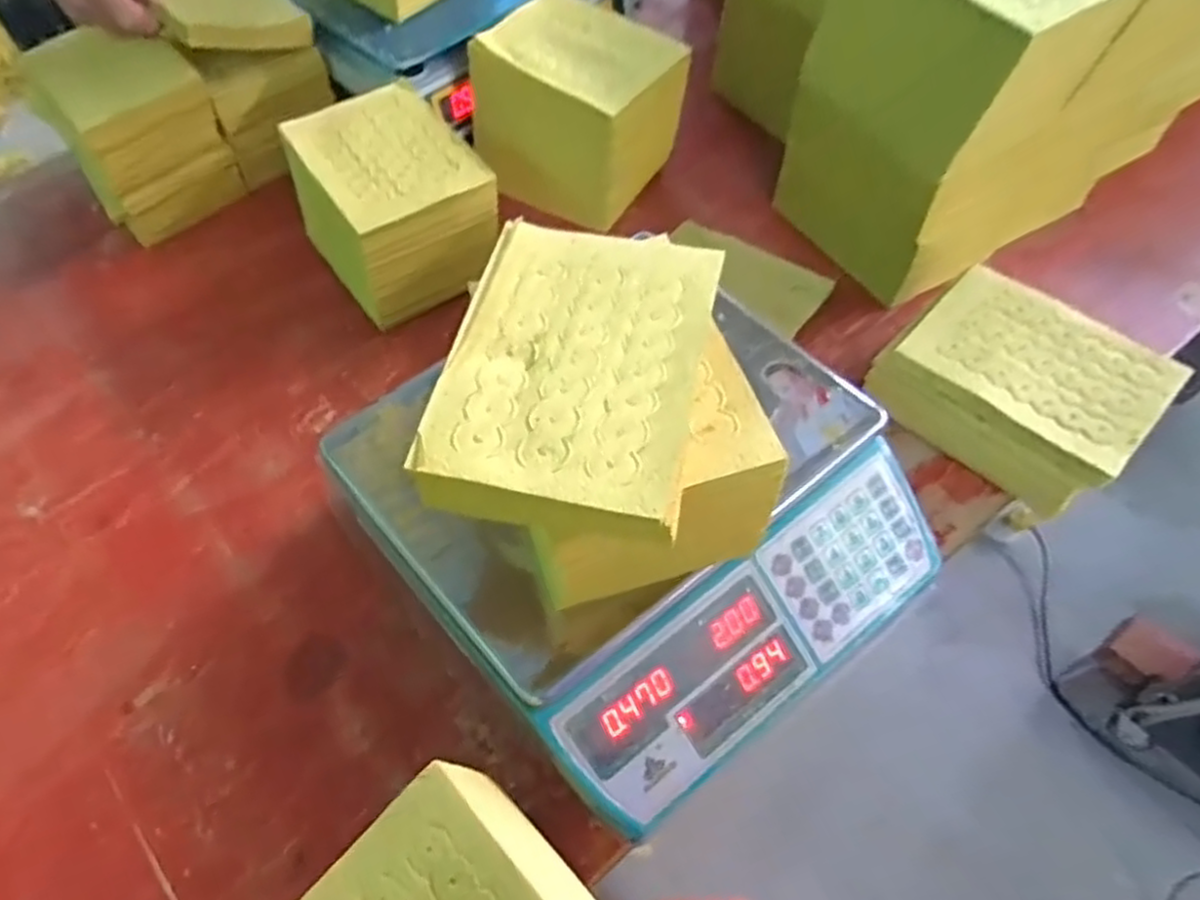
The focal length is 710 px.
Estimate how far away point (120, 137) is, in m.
0.620
